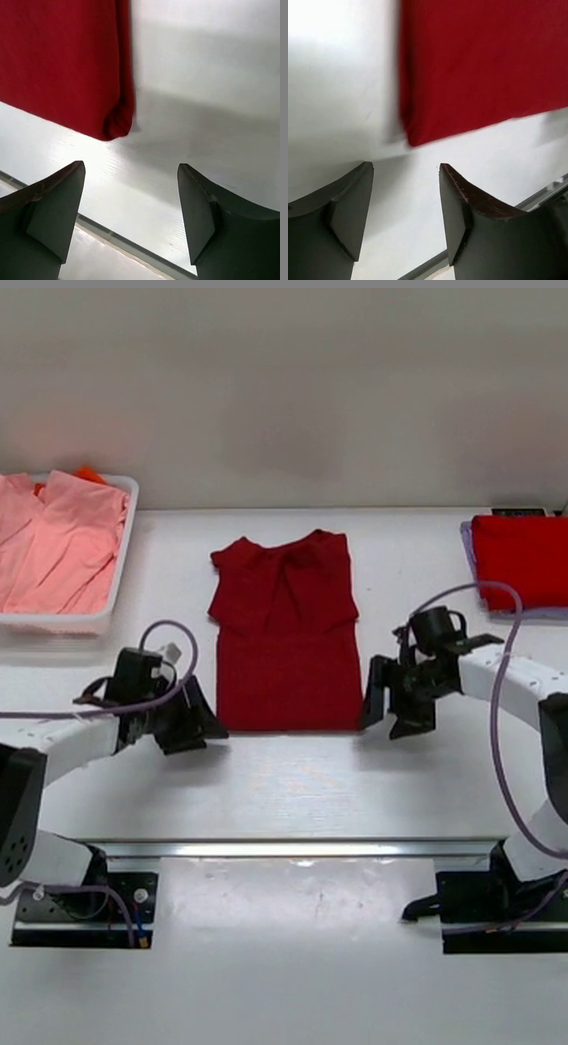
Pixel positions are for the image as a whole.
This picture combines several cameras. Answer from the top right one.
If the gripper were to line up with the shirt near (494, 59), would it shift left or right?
right
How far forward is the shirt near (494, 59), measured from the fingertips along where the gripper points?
roughly 76 millimeters
